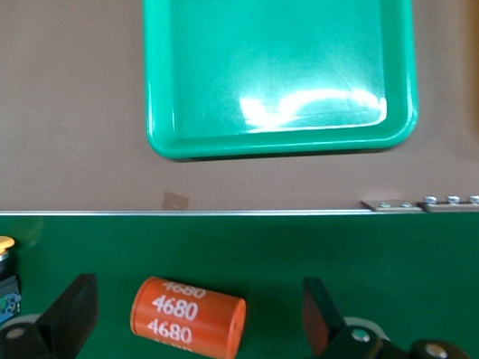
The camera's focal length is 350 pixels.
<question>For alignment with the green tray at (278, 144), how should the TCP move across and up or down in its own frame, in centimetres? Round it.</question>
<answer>Right by 6cm, up by 5cm.</answer>
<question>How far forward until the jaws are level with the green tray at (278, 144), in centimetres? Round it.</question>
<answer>17cm.</answer>
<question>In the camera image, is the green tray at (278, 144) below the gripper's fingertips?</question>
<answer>No.</answer>
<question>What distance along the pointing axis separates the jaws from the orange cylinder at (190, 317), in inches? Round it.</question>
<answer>3in.</answer>
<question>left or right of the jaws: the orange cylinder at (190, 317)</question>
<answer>Left.</answer>
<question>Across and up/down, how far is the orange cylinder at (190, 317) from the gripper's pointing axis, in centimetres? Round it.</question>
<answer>Left by 2cm, down by 7cm.</answer>
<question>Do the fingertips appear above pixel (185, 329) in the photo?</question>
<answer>Yes.</answer>
